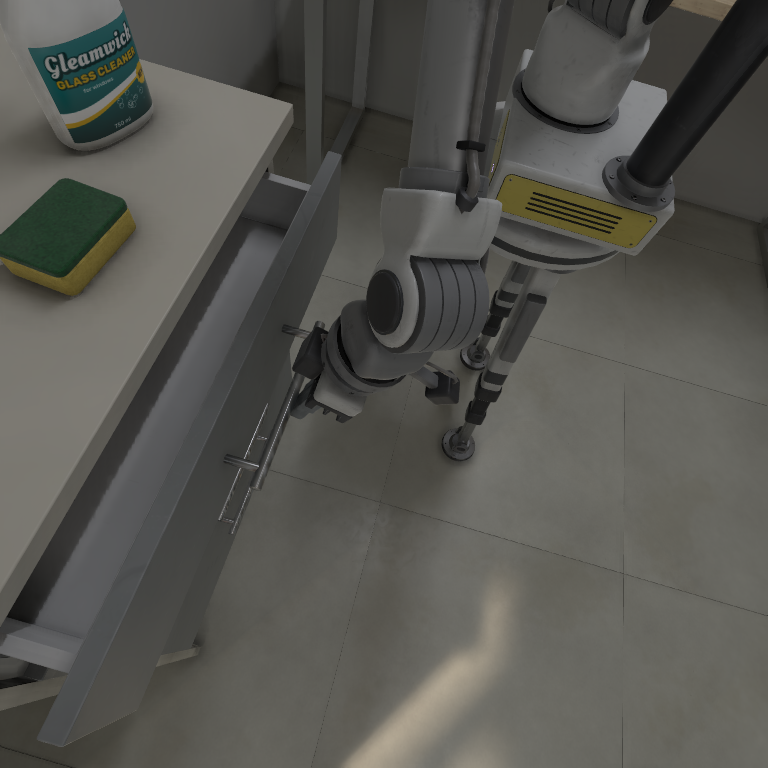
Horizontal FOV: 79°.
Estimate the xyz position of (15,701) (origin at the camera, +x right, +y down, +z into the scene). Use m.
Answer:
(-0.318, 0.274, 0.402)

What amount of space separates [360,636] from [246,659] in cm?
26.1

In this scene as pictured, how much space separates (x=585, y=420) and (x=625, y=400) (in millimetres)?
173

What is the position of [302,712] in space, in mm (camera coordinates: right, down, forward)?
(-178, 719, 1021)

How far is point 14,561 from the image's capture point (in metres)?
0.306

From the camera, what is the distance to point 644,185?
1.778 feet

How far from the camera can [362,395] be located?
37.7cm

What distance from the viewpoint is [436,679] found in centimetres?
108.4

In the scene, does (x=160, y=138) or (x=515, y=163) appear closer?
(x=160, y=138)

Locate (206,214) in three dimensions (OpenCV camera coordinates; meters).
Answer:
(-0.176, -0.168, 0.461)

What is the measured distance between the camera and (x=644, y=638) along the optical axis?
1186mm

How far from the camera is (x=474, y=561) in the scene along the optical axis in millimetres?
1215

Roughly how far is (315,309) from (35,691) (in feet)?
3.942

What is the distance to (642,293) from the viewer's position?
5.688ft

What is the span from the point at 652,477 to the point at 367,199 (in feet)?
4.450

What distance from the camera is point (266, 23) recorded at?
1747 mm

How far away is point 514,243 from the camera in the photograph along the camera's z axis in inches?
26.06

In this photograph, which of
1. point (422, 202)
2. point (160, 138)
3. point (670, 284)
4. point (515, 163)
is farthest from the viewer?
point (670, 284)

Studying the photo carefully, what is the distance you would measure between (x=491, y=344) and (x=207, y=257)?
1.206 meters

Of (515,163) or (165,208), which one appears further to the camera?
(515,163)

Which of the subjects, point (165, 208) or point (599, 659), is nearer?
point (165, 208)

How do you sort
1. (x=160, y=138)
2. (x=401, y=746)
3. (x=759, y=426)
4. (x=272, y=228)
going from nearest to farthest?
(x=160, y=138) → (x=272, y=228) → (x=401, y=746) → (x=759, y=426)

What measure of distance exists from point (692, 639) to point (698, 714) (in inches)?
6.40
